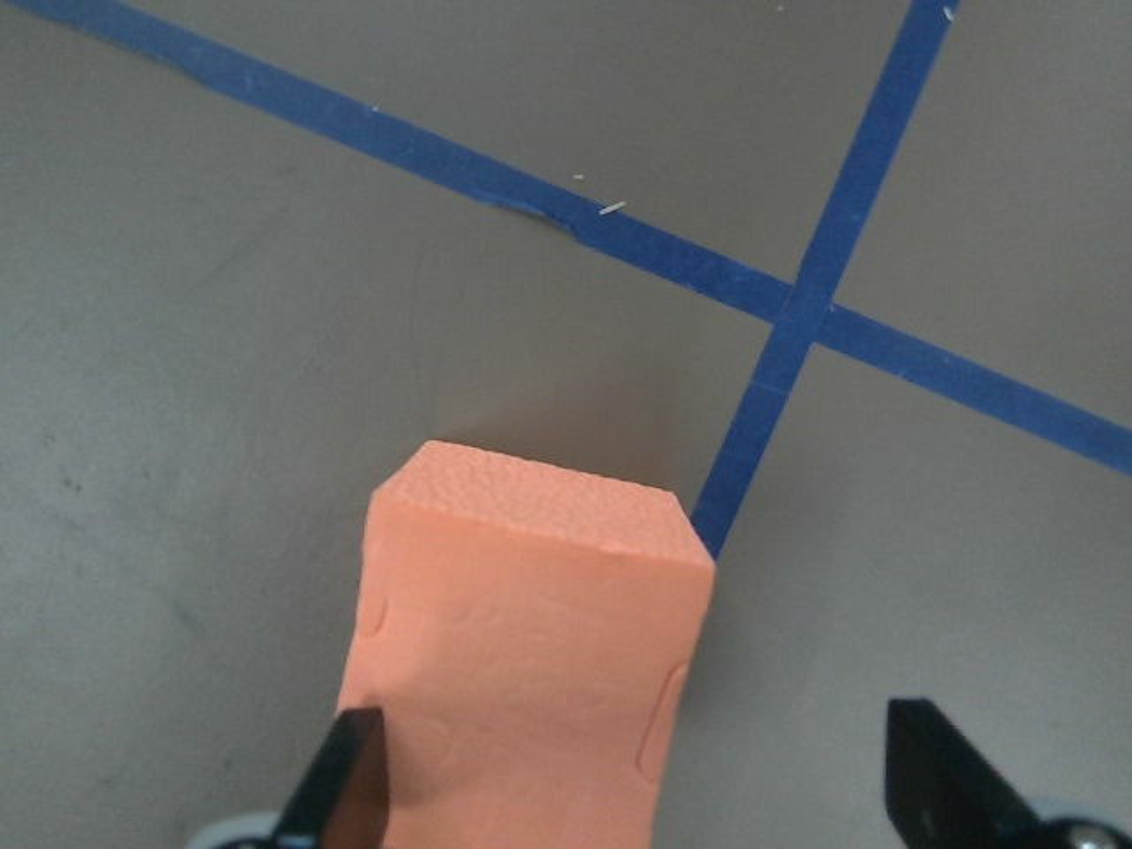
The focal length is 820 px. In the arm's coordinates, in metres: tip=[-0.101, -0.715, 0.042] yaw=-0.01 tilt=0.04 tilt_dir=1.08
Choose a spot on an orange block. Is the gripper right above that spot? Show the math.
Orange block: pixel (533, 605)
Spot straight below the gripper: (630, 723)
Error right in the picture ≈ -0.017 m
Error up in the picture ≈ 0.031 m
Picture right, in the arm's axes = (cos(yaw), sin(yaw)) = (cos(-0.01), sin(-0.01)) = (1.000, -0.010)
Picture up, in the arm's axes = (-sin(yaw), cos(yaw)) = (0.010, 1.000)
Move = error right · picture right + error up · picture up = -0.017 · (1.000, -0.010) + 0.031 · (0.010, 1.000) = (-0.017, 0.031) m
Target = tip + move = (-0.101, -0.715) + (-0.017, 0.031) = (-0.118, -0.684) m
Distance to move = √((-0.017)² + 0.031²) = 0.035 m
Lined up (within 0.02 m)? 0.035 ≥ 0.02, so no
